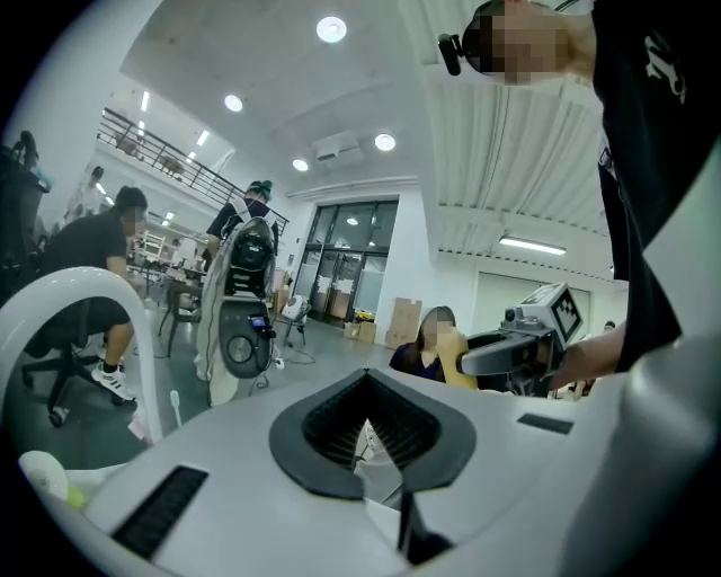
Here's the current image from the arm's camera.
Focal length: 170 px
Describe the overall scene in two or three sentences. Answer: This is a wide, fisheye view of a bright indoor workspace with white walls, ceiling lights and an upper level with a railing. Several people are around the room, some seated and some standing, with equipment, furniture and cardboard boxes nearby. A pale grey surface with a dark-rimmed opening fills the foreground.
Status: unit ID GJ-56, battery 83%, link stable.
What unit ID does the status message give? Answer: GJ-56
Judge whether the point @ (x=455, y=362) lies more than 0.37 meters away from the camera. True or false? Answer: False
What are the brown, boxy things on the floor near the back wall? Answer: Cardboard boxes
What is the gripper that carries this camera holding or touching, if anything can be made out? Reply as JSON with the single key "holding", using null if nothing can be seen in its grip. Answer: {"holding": null}
